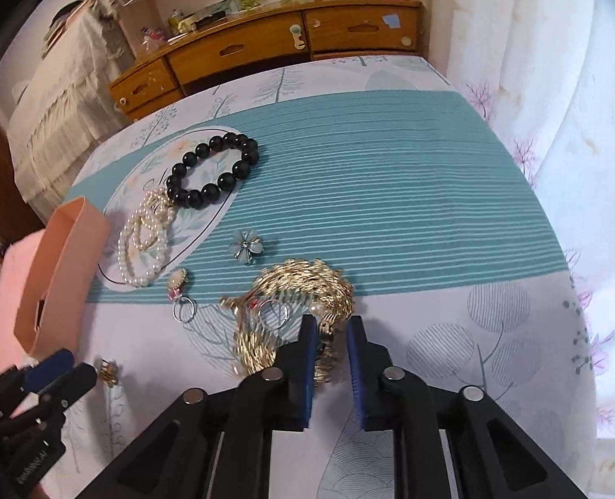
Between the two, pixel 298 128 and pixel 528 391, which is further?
pixel 298 128

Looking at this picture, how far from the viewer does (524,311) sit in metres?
0.11

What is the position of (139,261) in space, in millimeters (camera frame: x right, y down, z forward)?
(-144, 8, 187)

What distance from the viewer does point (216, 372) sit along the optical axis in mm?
130

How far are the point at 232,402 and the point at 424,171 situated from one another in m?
0.18

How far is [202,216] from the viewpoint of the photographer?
19.2 cm

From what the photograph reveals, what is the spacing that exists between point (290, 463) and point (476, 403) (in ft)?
0.32

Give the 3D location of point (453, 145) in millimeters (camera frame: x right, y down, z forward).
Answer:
(121, -91, 181)

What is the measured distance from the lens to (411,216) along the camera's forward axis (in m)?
0.15

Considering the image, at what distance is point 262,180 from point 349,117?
0.11 metres

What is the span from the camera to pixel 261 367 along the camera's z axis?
0.399ft

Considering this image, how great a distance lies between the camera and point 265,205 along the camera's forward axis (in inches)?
7.20

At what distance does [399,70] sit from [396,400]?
0.37 metres

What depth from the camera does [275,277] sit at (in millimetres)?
144

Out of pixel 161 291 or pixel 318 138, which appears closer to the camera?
pixel 161 291

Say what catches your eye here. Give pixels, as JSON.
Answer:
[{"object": "coiled gold chain necklace", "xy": [310, 276]}]

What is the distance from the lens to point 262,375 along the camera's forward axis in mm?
77

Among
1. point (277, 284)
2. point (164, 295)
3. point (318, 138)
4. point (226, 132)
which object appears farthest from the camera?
point (226, 132)
